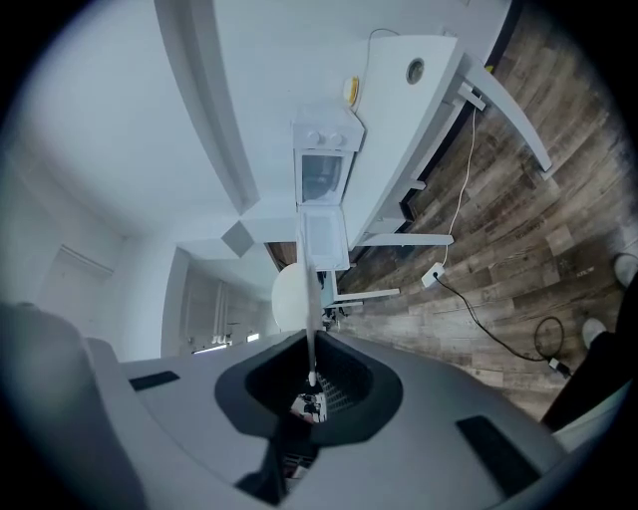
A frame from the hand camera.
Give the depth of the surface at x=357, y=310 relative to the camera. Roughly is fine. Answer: It's about 260 centimeters away.
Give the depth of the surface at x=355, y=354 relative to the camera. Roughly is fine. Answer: It's about 7 centimeters away.
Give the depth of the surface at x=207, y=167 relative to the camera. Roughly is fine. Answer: It's about 65 centimeters away.
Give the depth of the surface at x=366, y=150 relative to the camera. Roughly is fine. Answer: It's about 46 centimeters away.
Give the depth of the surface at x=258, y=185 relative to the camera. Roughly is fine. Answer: It's about 101 centimeters away.
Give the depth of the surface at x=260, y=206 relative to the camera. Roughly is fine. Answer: It's about 113 centimeters away.
